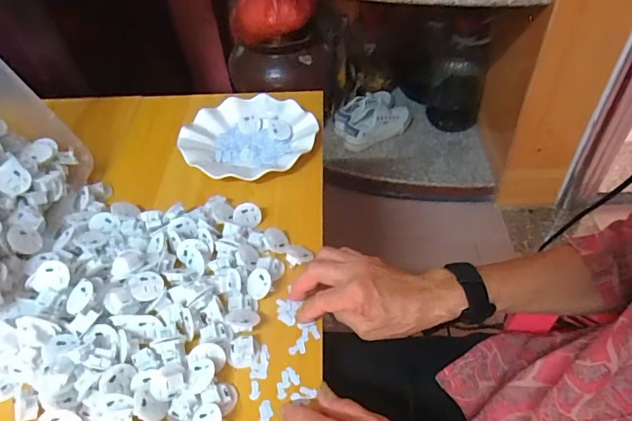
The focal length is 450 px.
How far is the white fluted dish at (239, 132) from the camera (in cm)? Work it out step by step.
Opposite edges: (177, 137), (316, 137)
Real span ≈ 19.9 cm
Span in the image = 316 − 177 = 139 px
Depth = focal length × real span / span in the image = 450 × 19.9 / 139 = 64.4 cm
